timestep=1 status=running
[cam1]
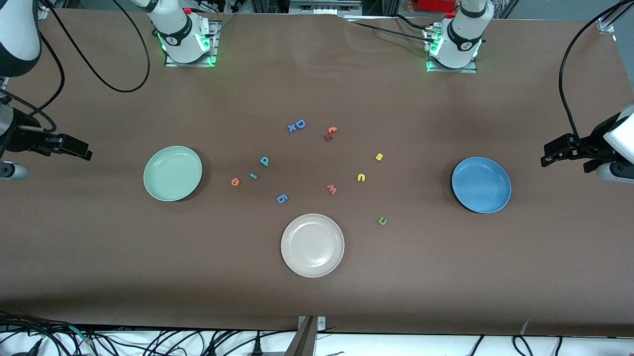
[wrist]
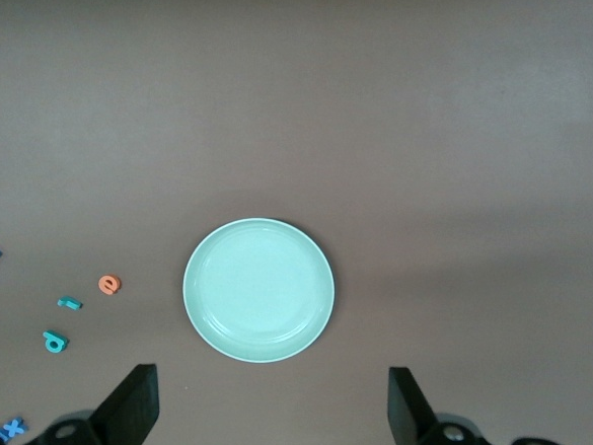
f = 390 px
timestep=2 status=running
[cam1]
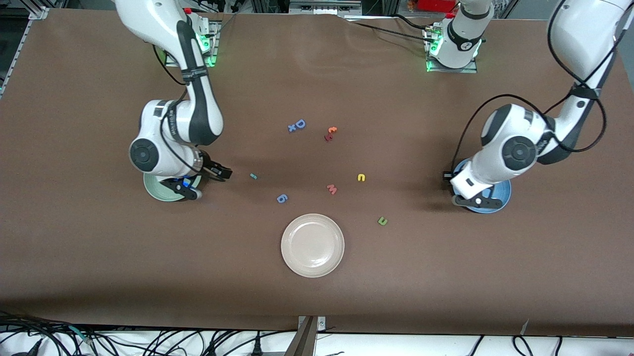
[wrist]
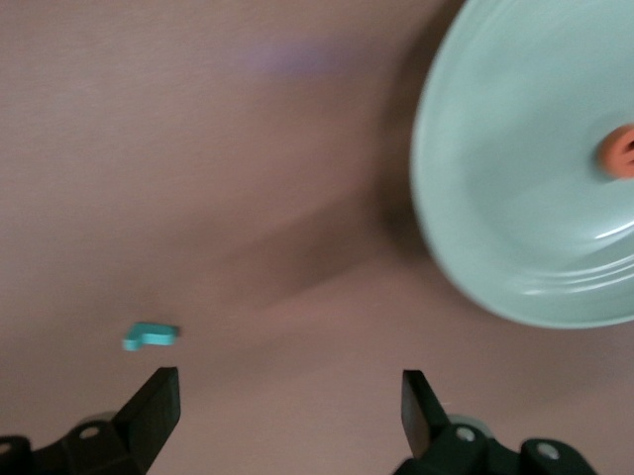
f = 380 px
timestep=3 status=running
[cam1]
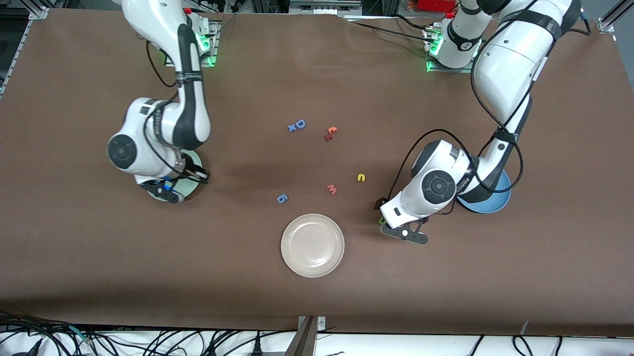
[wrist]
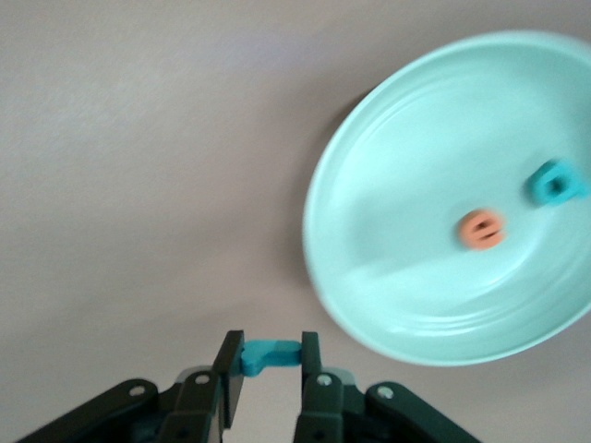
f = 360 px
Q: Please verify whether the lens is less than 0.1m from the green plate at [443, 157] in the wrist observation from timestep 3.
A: No.
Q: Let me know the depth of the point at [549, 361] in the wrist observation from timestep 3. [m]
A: 0.271
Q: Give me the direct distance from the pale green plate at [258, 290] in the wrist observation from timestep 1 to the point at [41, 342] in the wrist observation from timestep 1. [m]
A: 0.327
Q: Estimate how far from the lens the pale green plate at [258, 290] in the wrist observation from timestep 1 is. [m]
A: 0.534
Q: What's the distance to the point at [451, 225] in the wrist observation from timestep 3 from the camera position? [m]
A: 0.227
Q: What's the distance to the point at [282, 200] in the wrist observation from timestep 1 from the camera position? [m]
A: 0.518
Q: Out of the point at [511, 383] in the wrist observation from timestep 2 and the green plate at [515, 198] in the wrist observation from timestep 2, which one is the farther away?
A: point at [511, 383] in the wrist observation from timestep 2
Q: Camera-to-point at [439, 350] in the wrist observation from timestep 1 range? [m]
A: 0.545
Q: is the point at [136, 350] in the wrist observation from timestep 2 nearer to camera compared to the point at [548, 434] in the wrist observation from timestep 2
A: Yes.
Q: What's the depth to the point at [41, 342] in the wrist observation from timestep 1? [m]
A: 0.560
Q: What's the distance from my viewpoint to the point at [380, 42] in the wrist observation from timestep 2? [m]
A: 0.170
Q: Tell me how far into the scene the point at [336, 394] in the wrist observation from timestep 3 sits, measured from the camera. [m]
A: 0.110
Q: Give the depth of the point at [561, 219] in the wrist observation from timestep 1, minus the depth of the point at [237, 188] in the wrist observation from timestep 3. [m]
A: 0.289
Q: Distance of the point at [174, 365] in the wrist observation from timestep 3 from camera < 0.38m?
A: Yes.
